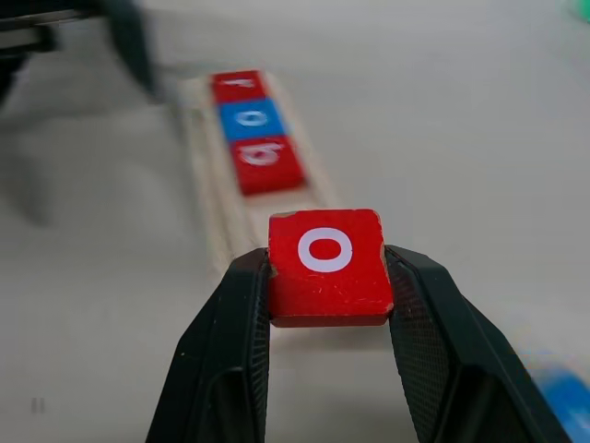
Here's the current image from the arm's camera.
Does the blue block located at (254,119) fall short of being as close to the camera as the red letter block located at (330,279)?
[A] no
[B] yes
[B] yes
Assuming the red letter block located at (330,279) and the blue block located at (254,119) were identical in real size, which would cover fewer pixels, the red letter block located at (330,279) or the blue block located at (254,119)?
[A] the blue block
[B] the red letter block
[A] the blue block
